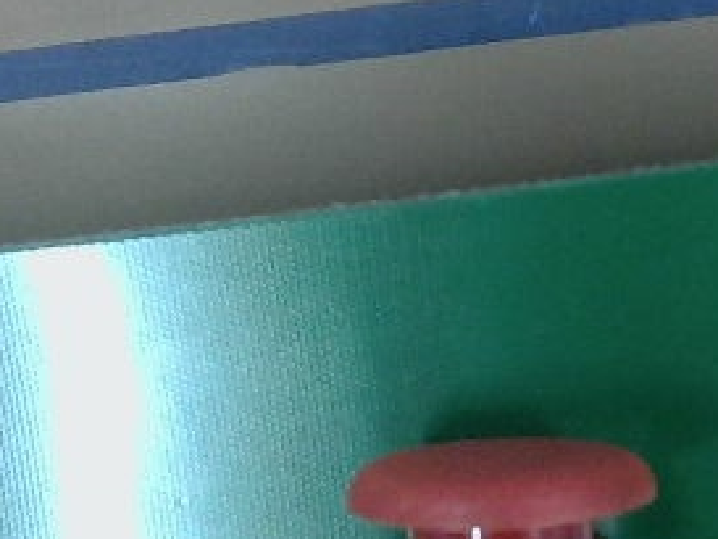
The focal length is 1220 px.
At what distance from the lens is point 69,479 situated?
0.186 metres

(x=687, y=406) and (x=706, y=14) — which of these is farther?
(x=706, y=14)

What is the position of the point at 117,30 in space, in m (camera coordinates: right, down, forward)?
(-0.049, -0.048, 0.264)

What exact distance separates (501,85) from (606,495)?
0.382 ft

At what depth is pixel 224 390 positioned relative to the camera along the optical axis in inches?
7.16

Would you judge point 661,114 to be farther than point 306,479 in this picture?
Yes

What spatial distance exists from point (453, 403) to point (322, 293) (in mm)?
25

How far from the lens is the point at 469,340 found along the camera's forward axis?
175mm

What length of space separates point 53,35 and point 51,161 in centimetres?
2.6

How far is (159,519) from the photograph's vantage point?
0.183 metres

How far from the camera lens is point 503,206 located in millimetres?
174

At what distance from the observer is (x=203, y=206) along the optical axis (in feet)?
0.847

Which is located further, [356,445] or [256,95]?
[256,95]

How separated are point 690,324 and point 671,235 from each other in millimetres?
13

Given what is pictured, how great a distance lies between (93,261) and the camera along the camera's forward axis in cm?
18.6

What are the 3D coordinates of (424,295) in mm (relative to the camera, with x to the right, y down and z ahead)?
(9, 4, 176)

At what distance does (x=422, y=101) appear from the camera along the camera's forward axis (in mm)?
250

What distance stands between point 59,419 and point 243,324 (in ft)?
0.104

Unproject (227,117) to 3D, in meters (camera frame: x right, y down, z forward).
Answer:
(-0.026, -0.030, 0.258)

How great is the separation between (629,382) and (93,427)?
0.261 ft

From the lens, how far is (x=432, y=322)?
0.577 ft
